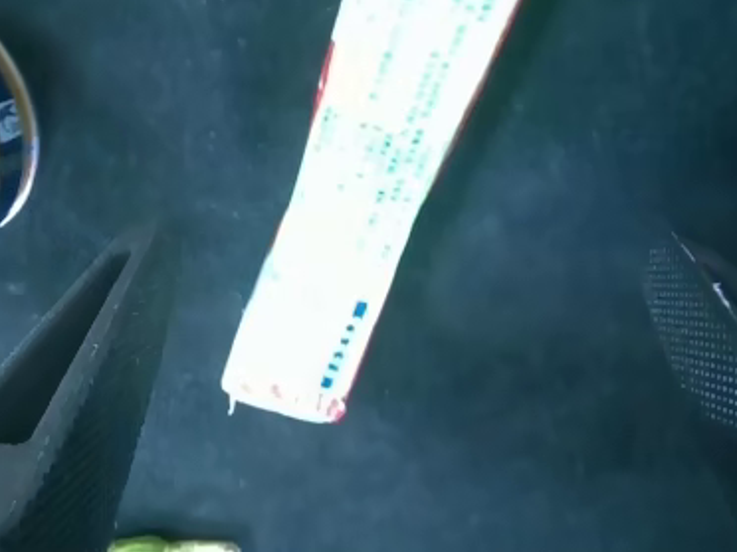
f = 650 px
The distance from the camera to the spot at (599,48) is 0.127 metres.
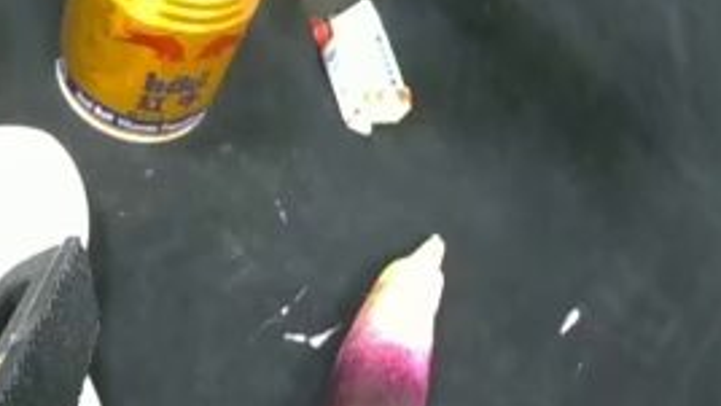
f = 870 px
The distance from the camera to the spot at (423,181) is 0.401 metres.
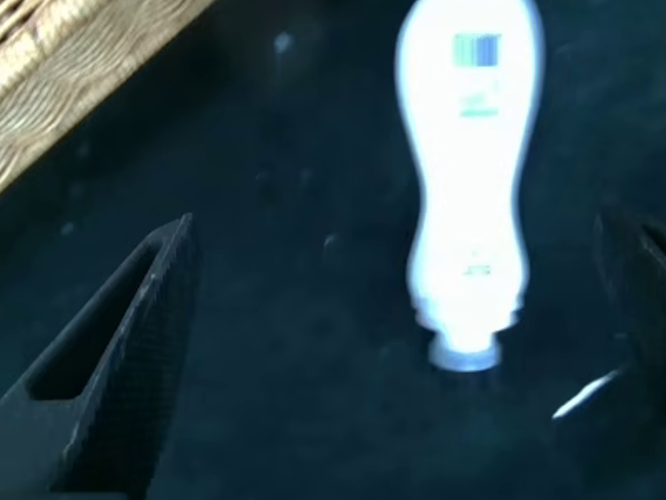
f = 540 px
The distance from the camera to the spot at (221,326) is 0.230 metres.
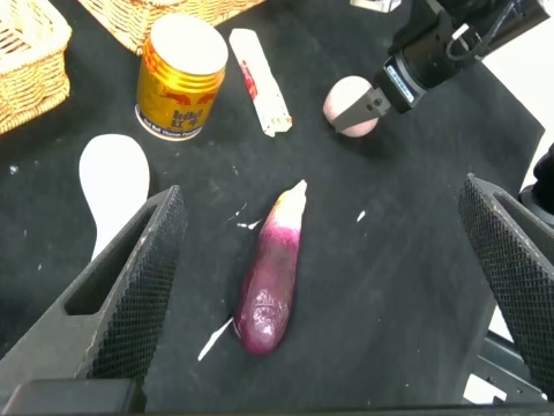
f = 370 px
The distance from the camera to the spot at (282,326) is 0.281 metres.
